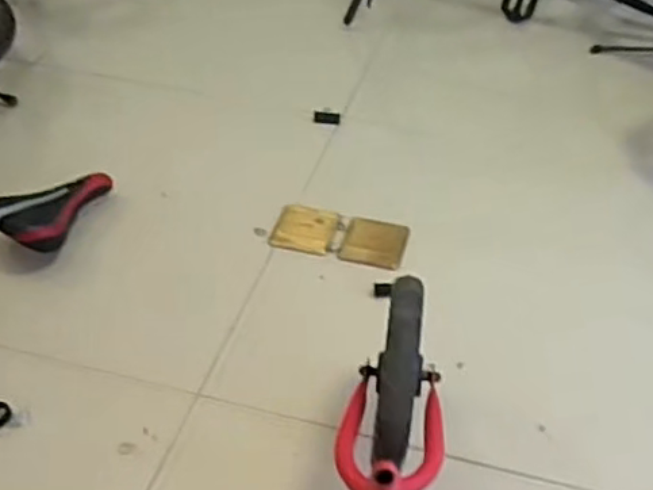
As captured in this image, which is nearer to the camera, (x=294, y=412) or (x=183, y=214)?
(x=294, y=412)

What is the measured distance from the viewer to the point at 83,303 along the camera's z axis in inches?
53.00

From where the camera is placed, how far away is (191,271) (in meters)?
1.412

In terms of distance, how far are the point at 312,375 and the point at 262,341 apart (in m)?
0.116

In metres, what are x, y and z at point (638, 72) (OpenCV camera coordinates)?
(0.769, -0.425, 1.842)

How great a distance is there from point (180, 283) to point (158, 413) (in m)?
0.274

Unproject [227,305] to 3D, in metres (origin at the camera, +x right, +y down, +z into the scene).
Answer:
(-0.171, 0.105, 1.347)

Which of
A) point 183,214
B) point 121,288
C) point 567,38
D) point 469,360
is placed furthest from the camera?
point 567,38

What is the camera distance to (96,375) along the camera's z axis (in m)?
1.238

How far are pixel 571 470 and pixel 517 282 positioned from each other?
363 mm

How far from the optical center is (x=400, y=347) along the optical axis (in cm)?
94.2

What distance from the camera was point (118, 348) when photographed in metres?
1.272

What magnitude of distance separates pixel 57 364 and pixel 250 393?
314 millimetres

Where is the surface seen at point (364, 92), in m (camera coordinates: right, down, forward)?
(0.093, -0.372, 1.869)

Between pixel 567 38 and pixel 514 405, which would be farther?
pixel 567 38

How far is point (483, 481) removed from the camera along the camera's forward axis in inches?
43.46

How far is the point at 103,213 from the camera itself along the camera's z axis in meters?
1.528

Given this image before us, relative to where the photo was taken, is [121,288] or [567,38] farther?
[567,38]

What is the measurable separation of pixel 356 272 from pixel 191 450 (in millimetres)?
422

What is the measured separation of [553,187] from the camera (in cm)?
154.3

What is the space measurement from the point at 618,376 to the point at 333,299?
48.3 cm

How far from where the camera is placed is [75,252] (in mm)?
1448

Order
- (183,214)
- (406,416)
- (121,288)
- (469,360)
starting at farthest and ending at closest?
(183,214) > (121,288) > (469,360) > (406,416)
